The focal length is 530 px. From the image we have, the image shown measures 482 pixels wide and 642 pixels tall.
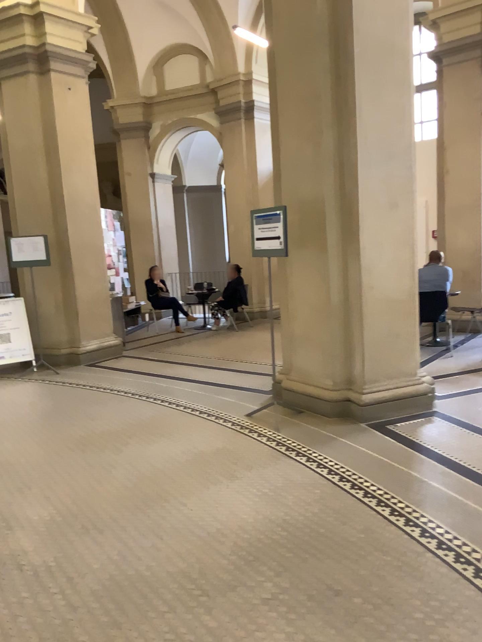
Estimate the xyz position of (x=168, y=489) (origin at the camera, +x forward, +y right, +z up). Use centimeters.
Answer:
(340, -47, -108)

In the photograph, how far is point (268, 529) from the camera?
285 cm

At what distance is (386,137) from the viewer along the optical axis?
14.1 ft

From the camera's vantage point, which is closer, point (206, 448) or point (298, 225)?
point (206, 448)

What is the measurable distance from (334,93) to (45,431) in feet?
12.3

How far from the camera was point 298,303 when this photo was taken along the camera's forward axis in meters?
4.61

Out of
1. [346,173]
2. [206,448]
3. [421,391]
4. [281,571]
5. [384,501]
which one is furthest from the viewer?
[421,391]

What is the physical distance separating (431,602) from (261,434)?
2.17m

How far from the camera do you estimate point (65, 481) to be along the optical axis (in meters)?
3.62

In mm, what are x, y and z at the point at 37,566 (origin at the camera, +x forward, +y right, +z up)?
(2648, -1015, -1232)

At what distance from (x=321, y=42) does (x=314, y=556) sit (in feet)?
12.5

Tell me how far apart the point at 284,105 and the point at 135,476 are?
327 centimetres

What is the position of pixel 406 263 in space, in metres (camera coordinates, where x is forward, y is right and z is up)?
(4.56, 1.41, 0.48)

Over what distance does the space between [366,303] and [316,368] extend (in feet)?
2.42

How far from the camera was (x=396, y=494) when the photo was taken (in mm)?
3135

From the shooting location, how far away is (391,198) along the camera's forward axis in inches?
173

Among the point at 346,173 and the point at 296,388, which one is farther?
the point at 296,388

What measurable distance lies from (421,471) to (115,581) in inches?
78.0

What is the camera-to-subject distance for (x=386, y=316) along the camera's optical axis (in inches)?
178

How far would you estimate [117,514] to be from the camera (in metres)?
3.12

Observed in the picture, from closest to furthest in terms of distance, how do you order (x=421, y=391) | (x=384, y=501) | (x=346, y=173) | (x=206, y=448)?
(x=384, y=501) → (x=206, y=448) → (x=346, y=173) → (x=421, y=391)

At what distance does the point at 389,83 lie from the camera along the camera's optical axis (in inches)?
167

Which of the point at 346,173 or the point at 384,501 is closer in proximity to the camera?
the point at 384,501
